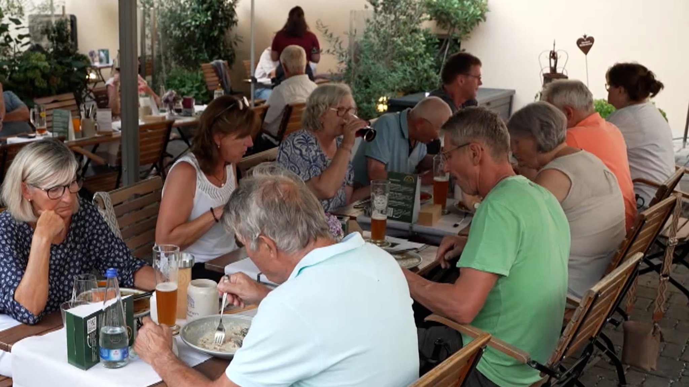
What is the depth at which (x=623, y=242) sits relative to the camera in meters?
3.82

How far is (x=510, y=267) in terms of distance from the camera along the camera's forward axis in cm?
270

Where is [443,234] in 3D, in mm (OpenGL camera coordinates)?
(482, -201, -3947)

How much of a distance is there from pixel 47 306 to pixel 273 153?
2.46m

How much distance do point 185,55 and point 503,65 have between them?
19.4 ft

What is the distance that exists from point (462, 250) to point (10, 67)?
14.3ft

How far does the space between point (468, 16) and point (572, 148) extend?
840 centimetres

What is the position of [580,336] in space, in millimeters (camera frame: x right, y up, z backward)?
(862, -521, -2961)

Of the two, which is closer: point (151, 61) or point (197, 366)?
point (197, 366)

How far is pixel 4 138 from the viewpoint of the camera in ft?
19.6

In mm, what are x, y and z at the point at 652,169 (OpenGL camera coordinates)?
(2181, 167, -5746)

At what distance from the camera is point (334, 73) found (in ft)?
32.4

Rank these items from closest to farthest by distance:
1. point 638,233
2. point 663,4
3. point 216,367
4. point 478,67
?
1. point 216,367
2. point 638,233
3. point 478,67
4. point 663,4

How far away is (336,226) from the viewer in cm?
304

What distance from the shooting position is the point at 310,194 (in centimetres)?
206

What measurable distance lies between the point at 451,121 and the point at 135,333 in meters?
1.46

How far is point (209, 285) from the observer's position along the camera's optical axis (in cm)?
256

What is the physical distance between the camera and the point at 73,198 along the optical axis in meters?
2.82

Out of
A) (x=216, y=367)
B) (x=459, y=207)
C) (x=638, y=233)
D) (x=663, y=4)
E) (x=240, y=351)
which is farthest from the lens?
(x=663, y=4)

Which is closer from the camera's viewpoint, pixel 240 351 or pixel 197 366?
pixel 240 351

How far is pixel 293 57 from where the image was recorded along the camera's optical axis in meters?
7.80

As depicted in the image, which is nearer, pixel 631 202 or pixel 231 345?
pixel 231 345

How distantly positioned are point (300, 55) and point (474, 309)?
5.51m
